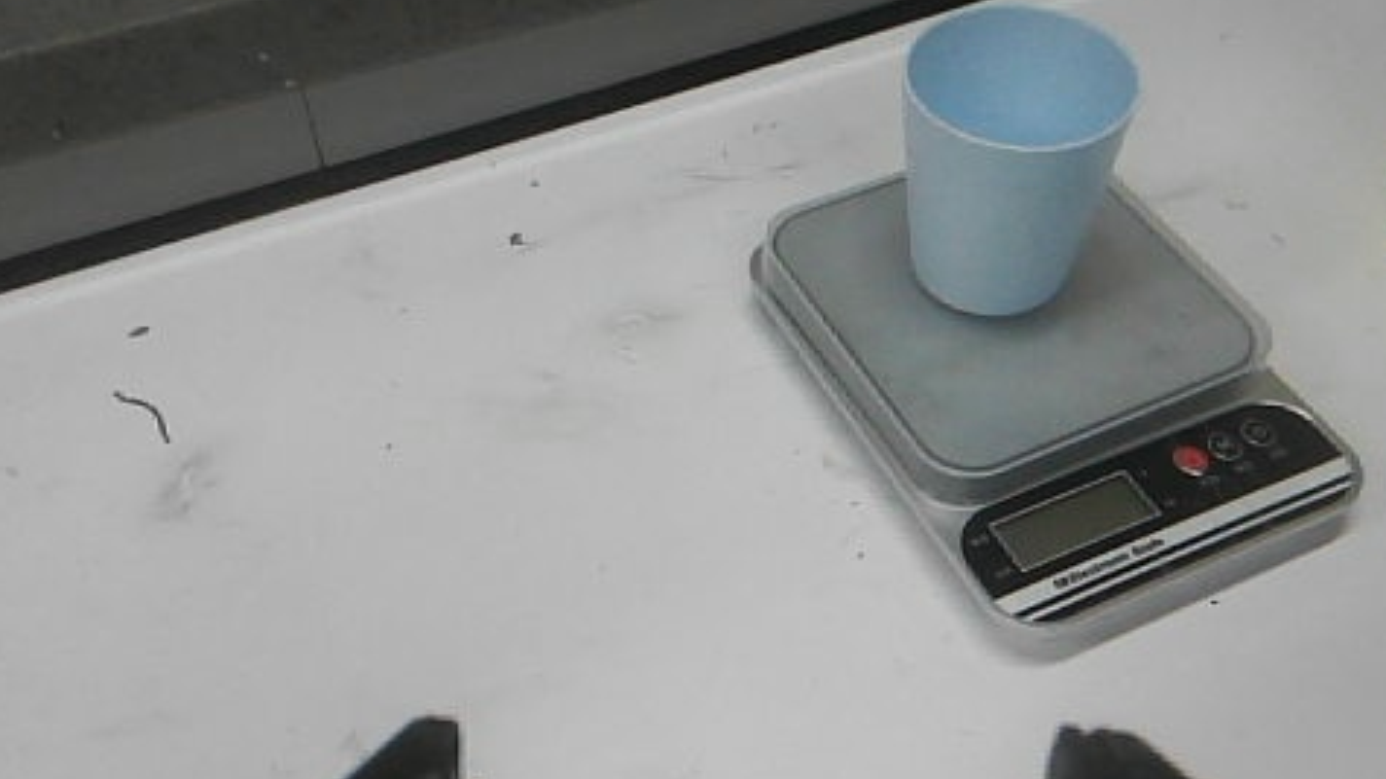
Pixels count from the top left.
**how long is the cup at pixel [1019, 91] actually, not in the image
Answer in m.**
0.10 m

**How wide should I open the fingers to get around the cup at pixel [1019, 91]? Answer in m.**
0.06 m

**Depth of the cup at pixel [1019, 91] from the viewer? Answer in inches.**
19 in

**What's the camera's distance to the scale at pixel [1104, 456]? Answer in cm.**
48 cm

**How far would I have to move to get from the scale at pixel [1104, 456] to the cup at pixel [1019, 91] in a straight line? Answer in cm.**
13 cm

